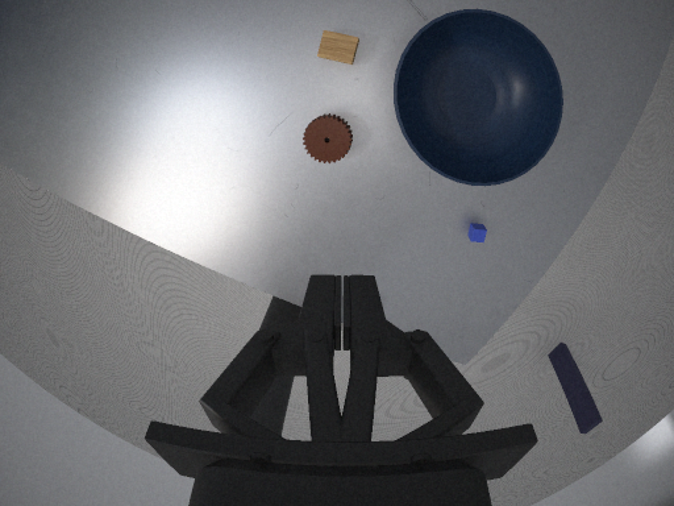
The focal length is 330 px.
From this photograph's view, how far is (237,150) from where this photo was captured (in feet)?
1.116

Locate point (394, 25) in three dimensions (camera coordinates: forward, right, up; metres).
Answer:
(0.260, 0.055, 0.217)

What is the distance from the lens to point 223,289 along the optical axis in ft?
5.350

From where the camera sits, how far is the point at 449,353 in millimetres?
460

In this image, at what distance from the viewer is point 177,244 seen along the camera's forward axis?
1.349ft

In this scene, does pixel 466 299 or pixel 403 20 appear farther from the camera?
pixel 466 299

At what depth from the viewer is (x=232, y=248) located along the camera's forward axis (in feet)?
1.327

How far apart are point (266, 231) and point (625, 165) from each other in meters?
1.611

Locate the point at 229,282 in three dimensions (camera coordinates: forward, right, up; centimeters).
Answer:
(160.3, -54.3, -15.0)

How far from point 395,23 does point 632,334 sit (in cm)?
243.6

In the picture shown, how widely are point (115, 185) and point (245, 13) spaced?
0.281 m

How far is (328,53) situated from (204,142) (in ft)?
0.560

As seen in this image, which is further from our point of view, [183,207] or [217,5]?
[183,207]

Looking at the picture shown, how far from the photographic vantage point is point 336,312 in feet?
0.351

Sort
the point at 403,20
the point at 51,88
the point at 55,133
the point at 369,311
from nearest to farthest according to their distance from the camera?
the point at 369,311 → the point at 403,20 → the point at 51,88 → the point at 55,133

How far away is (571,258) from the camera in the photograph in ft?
4.378

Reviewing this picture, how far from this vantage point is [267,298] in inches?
64.03
